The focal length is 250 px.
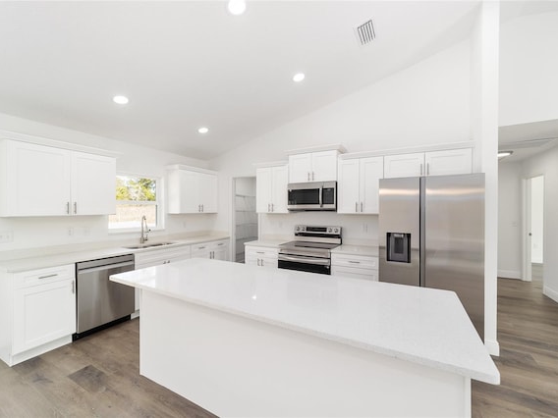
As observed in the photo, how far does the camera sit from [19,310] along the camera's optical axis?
7.80 feet

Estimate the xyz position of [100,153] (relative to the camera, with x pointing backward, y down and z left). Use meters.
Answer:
(-3.22, -0.72, 2.31)

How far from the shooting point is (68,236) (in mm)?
3190

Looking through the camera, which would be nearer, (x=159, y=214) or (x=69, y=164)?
(x=69, y=164)

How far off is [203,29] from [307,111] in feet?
7.51

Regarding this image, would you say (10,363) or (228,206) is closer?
(10,363)

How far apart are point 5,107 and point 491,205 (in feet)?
16.9

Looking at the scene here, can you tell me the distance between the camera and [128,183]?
13.1ft

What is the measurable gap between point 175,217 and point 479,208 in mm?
4514

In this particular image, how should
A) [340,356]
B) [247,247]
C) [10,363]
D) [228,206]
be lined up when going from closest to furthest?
[340,356] → [10,363] → [247,247] → [228,206]

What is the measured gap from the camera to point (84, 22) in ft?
6.20

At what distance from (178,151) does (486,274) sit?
16.0 ft

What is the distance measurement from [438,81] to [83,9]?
3847mm

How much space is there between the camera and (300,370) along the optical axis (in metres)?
1.33

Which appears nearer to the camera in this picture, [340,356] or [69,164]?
[340,356]

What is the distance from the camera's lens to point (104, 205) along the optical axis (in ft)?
10.7

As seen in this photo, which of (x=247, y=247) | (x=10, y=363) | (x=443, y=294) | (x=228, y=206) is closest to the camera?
(x=443, y=294)

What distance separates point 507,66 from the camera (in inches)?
117

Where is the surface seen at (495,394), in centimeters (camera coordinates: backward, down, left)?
(-196, 149, -174)

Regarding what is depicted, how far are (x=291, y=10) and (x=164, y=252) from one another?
3.43m

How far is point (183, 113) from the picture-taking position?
3398 mm

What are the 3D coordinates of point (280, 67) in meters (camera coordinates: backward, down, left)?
(-2.82, -1.62, -0.02)

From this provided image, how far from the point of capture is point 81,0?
1745 millimetres
